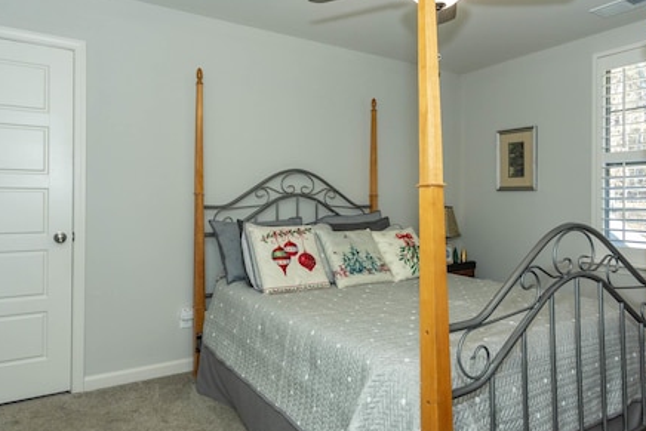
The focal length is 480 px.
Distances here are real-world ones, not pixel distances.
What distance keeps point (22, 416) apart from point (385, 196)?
9.44 feet

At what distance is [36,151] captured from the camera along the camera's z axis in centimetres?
283

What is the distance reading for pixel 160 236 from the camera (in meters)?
3.20

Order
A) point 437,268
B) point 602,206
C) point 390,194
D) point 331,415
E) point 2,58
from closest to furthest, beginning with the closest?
1. point 437,268
2. point 331,415
3. point 2,58
4. point 602,206
5. point 390,194

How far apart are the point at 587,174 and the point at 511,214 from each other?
0.76 m

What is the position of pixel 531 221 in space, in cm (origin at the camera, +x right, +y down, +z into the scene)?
(176, 5, 394)

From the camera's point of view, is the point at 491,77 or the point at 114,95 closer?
the point at 114,95

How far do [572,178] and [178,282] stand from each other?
3027mm

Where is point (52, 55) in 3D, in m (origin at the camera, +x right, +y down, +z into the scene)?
(-1.58, -0.94, 2.86)

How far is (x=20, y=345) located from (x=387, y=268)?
2178 mm

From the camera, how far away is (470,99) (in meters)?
4.47

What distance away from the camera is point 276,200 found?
3.54 meters

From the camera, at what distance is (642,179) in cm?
316

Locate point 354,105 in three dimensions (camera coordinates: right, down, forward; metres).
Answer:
(0.27, -0.93, 3.97)

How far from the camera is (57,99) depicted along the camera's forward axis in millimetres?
2873

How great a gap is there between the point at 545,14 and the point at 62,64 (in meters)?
3.06

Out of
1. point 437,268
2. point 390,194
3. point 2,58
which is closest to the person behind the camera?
point 437,268

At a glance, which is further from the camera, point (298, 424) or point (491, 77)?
point (491, 77)

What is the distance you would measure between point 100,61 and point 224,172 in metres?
1.03

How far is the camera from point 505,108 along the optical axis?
13.5 ft

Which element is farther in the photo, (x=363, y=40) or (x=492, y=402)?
(x=363, y=40)

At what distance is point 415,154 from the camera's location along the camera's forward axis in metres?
4.27

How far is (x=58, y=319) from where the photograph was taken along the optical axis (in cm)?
292
